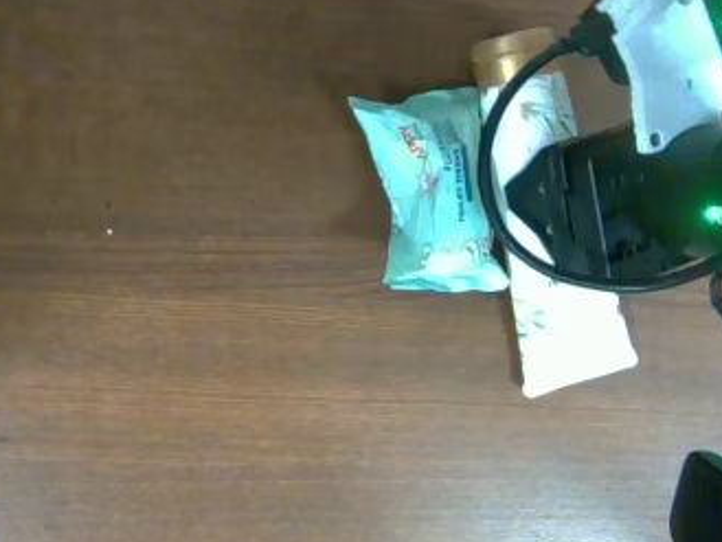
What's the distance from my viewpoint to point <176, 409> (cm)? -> That's 41.4 cm.
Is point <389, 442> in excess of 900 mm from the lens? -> no
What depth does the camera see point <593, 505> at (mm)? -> That's 460 mm.
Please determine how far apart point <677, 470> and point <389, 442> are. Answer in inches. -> About 7.5 in.
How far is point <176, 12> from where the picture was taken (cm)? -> 41.5 cm from the camera.
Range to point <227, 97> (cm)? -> It's roughly 42.0 cm from the lens.
